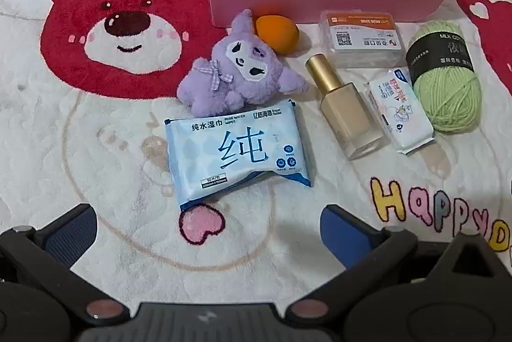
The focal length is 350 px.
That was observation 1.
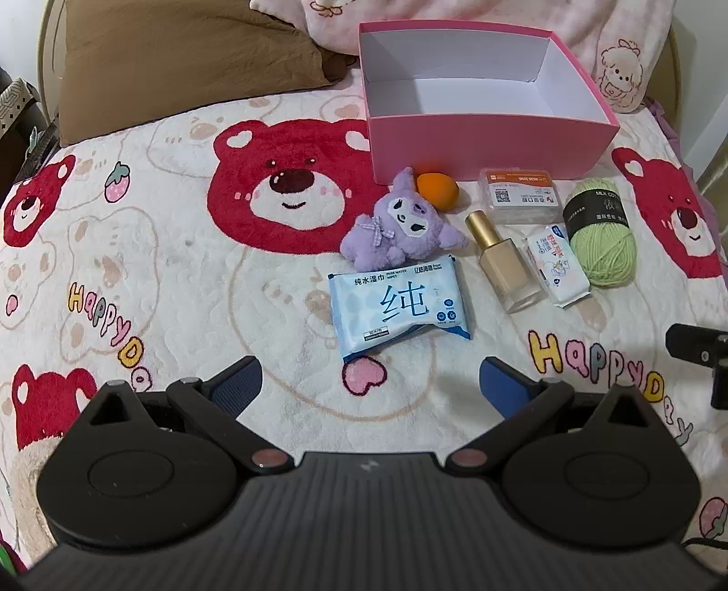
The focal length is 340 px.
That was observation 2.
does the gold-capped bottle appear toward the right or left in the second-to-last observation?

right

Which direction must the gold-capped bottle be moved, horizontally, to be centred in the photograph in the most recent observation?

left

